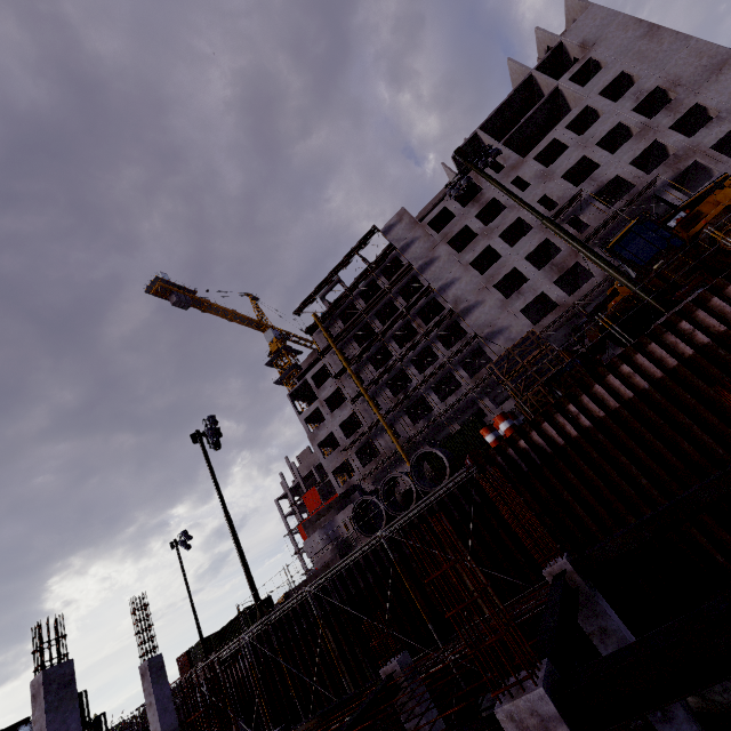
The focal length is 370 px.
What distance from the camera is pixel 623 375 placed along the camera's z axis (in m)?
11.7

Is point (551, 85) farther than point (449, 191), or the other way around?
point (551, 85)

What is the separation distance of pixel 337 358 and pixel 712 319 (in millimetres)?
39075

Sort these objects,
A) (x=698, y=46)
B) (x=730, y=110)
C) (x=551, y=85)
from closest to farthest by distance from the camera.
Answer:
1. (x=730, y=110)
2. (x=698, y=46)
3. (x=551, y=85)

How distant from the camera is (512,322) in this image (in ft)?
121

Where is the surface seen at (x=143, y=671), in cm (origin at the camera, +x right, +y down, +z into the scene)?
(-837, 1151, 1377)

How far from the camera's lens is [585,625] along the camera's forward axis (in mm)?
7449

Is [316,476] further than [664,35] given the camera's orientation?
Yes

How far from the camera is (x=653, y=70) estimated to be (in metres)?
34.8

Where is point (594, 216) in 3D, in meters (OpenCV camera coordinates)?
(21.91, -14.26, 34.97)

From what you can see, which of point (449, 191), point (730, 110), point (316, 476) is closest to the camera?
point (449, 191)

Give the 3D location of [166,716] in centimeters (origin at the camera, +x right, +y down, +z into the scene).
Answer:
(-714, 1258, 1309)

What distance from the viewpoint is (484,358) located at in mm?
43781

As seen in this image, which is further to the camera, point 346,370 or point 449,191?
point 346,370

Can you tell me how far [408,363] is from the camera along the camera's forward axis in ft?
138

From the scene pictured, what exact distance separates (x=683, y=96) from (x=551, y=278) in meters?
19.2

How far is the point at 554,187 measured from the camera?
3741 centimetres

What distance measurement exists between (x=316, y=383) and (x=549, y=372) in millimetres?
40940

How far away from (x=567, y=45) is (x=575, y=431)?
161 feet

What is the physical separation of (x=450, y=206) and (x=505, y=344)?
1825 centimetres

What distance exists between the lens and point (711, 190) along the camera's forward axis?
13.8 m

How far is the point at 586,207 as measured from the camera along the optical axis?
35500mm

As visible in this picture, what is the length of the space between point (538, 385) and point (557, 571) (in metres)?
7.14
